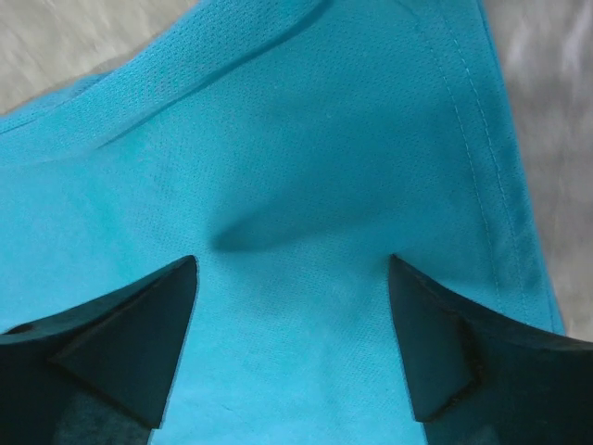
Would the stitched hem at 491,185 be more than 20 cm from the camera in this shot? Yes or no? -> No
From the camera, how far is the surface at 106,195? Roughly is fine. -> 16 cm
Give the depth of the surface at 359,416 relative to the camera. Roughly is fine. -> 19 cm
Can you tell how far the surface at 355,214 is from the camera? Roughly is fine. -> 14 cm
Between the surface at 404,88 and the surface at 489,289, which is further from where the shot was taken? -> The surface at 489,289
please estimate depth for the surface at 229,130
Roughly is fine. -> 13 cm
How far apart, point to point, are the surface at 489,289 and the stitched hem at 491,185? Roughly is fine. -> 5 cm
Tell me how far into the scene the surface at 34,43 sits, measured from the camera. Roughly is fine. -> 13 cm
